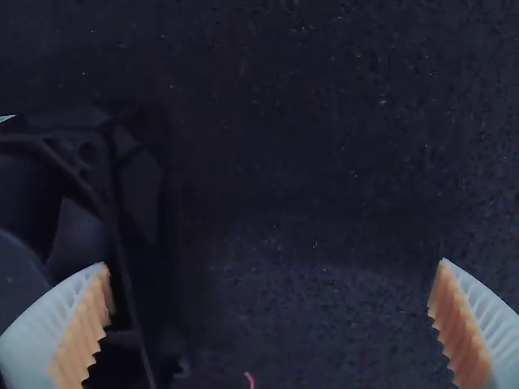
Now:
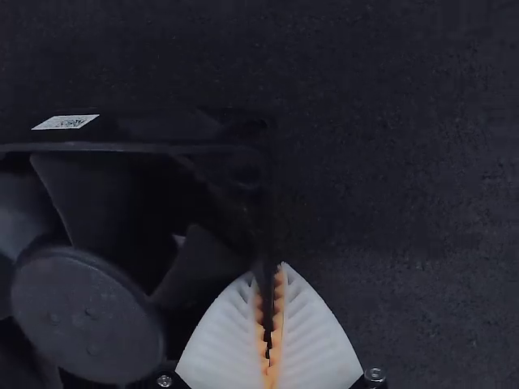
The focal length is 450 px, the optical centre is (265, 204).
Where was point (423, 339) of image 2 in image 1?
[343, 329]
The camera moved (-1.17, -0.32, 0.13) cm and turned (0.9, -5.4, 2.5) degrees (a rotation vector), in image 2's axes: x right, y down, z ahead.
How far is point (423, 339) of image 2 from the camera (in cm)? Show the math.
Match in image 1: (343, 329)
Lens distortion: too large to triangulate
Depth by eye ≈ 12.5 cm
